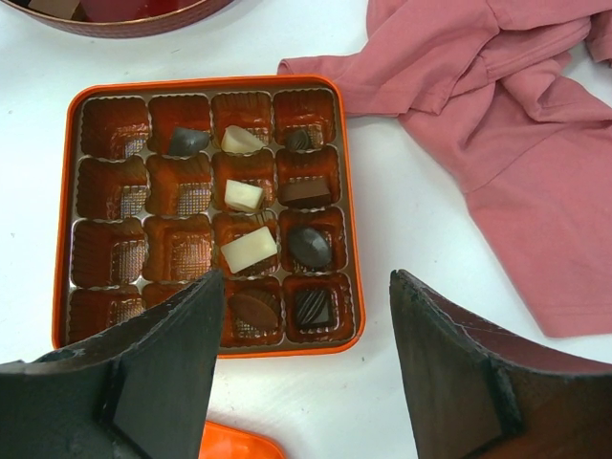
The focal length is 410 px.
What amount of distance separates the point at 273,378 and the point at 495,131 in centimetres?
25.3

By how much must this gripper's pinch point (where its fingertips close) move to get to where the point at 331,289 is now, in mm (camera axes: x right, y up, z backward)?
(18, -24, -138)

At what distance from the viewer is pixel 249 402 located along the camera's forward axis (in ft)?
0.94

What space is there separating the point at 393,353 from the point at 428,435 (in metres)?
0.20

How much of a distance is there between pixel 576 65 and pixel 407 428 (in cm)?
33.2

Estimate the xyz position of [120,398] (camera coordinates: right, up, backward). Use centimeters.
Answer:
(-3.0, -2.8, -6.8)

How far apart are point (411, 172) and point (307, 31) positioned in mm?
154

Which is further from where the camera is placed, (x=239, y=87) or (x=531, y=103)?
(x=531, y=103)

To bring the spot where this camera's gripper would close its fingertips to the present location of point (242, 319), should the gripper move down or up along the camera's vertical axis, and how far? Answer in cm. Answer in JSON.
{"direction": "down", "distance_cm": 4.4}

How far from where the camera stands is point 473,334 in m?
0.09

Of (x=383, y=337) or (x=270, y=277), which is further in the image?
(x=383, y=337)

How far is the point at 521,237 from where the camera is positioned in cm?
30.5

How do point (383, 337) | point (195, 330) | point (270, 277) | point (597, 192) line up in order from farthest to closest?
point (597, 192)
point (383, 337)
point (270, 277)
point (195, 330)

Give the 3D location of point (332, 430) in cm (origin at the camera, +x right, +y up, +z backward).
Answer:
(1.8, -13.9, -28.3)

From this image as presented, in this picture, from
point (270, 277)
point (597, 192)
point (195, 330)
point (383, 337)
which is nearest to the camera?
point (195, 330)

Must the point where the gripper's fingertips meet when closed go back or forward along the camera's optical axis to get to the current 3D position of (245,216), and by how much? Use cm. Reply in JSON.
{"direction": "forward", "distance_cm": 14.3}

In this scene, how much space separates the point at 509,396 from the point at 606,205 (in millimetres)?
337

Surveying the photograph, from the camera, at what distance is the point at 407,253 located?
313 mm

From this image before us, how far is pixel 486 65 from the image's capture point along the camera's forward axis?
31.9cm

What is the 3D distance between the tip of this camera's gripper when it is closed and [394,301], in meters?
0.03

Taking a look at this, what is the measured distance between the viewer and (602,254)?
309 mm

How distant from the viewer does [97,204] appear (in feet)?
0.92

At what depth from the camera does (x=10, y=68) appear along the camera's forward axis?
0.34 metres

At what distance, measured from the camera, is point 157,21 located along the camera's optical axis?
1.084 ft

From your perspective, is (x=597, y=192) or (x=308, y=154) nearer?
(x=308, y=154)

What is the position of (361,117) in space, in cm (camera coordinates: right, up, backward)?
(4.6, 9.2, -33.9)

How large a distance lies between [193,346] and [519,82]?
325mm
